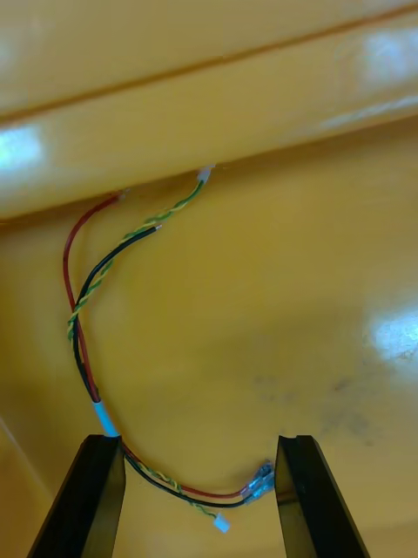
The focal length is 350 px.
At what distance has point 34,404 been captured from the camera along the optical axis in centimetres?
15.8

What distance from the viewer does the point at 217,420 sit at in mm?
164

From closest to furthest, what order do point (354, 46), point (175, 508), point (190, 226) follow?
point (354, 46) → point (190, 226) → point (175, 508)

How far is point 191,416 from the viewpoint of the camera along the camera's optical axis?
0.534 ft

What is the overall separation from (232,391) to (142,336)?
0.162 ft

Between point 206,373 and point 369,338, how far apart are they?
73 mm

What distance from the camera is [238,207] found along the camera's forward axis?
4.97 inches

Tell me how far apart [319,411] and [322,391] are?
0.012 m

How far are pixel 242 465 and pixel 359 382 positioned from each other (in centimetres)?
7.3

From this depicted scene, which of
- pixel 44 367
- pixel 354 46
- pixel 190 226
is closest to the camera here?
pixel 354 46

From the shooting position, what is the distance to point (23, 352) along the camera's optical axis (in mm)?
147

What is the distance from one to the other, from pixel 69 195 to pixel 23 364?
117 millimetres

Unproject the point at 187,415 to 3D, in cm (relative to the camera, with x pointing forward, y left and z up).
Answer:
(16.3, 0.7, -6.5)

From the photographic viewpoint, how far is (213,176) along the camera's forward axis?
12.2 centimetres

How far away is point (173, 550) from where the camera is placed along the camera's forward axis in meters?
0.202

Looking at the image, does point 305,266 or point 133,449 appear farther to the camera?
point 133,449

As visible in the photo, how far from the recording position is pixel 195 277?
0.136m

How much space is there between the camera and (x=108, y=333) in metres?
0.145

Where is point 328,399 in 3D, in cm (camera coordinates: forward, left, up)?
(16.1, -6.0, -5.7)

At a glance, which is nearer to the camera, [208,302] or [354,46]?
[354,46]

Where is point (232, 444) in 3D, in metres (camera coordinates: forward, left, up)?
(0.171, -0.016, -0.083)

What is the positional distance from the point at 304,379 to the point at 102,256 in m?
0.104
